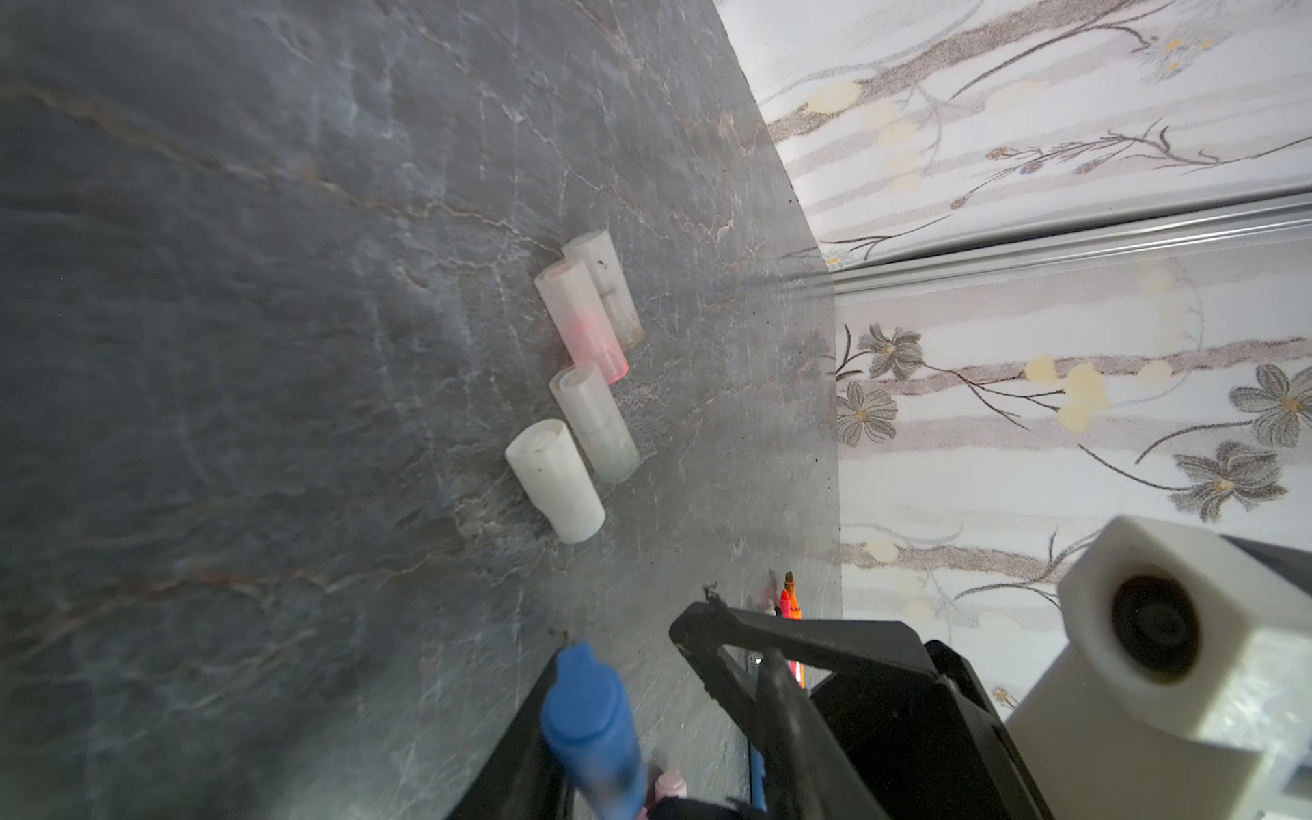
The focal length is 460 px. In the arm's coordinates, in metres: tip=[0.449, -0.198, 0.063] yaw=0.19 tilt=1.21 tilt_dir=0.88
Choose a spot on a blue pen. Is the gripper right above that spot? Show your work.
Blue pen: pixel (589, 712)
Going straight down, the gripper lands at: (502, 634)
Offset right in the picture ≈ -0.028 m (measured in the arm's xy plane; from this camera angle, the point appears right of the landing spot)
Offset up in the picture ≈ 0.001 m
Picture right, in the arm's axes = (cos(yaw), sin(yaw)) = (cos(0.19), sin(0.19)) = (0.982, 0.189)
Picture up, in the arm's axes = (-sin(yaw), cos(yaw)) = (-0.189, 0.982)
Move = offset right * picture right + offset up * picture up = -0.028 * (0.982, 0.189) + 0.001 * (-0.189, 0.982) = (-0.028, -0.004) m
Goal = tip + move = (0.449, -0.198) + (-0.028, -0.004) = (0.421, -0.202) m
Distance to move = sqrt((-0.028)^2 + (-0.004)^2) = 0.028 m
Lined up (within 0.02 m)? 0.028 >= 0.02, so no
